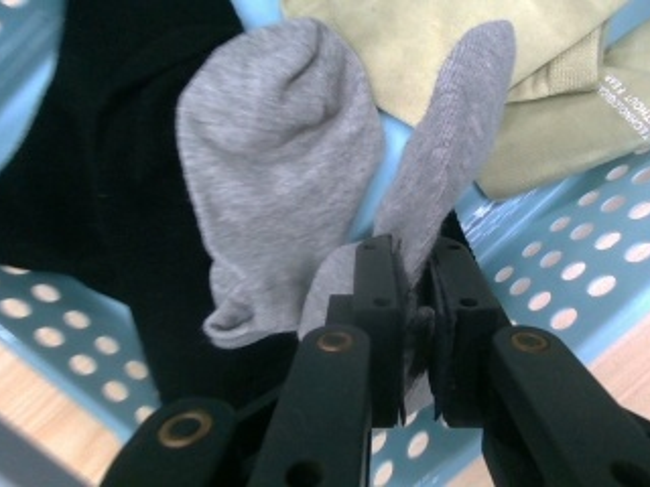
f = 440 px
distance camera the point at (563, 327)
I need it in cm. Digits only.
12
The grey sock at (283, 165) is how far from the black cloth at (88, 193)? I need it in cm. Digits only.
8
Between the black cloth at (88, 193) and the point at (464, 364), which is nearer the lens?
point at (464, 364)
Checking: how far is the pale yellow-green cloth at (588, 84) from my camera right now? I need it in cm. Digits only.
16
What distance is the grey sock at (283, 165) from the camera at? I need it in cm. Digits only.
16
Find the depth of the point at (169, 171). I need it in cm. Digits only.
17
